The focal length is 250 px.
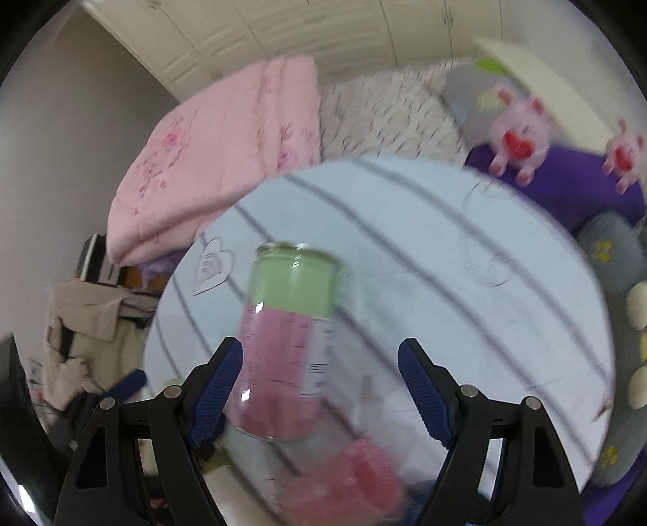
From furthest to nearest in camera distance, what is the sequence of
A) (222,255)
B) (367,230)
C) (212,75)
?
(212,75)
(222,255)
(367,230)

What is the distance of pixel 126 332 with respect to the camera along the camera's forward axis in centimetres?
64.5

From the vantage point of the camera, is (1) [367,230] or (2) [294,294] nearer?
(2) [294,294]

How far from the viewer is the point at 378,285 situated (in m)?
0.199

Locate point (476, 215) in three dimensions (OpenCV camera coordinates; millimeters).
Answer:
(138, -54, 183)

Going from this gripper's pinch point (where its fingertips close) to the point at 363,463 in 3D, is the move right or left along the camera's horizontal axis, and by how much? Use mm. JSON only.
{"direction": "right", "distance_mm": 26}

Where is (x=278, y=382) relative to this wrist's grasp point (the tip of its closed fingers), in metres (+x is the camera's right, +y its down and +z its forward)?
(-0.027, 0.029, 0.017)

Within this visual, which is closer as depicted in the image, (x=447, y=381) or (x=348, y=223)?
(x=447, y=381)

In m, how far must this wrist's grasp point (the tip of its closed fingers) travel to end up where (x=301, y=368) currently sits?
0.033

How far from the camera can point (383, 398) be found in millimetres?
170

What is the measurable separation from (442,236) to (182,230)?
78.4 cm

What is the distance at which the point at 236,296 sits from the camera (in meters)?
0.244

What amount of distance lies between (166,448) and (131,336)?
860 millimetres

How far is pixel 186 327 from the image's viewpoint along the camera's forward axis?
0.846 feet

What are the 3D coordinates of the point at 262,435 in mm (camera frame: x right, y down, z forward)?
(-38, 104, 138)

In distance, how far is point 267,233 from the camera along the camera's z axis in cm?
25.4

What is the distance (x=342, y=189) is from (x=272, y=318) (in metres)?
0.152

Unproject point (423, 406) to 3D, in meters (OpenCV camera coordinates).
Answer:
(0.041, 0.050, 0.082)

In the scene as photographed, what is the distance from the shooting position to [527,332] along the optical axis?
0.463 ft

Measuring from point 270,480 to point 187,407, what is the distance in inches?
7.13

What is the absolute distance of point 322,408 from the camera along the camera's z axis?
185 millimetres

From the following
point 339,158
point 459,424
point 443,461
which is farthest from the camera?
point 339,158

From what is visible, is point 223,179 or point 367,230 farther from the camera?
point 223,179

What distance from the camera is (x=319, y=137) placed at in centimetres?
72.2

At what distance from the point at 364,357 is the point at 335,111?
1081 mm

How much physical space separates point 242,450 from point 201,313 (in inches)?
6.00

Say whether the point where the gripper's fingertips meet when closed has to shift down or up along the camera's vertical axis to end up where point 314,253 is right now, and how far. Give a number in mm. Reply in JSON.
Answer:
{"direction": "up", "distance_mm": 53}
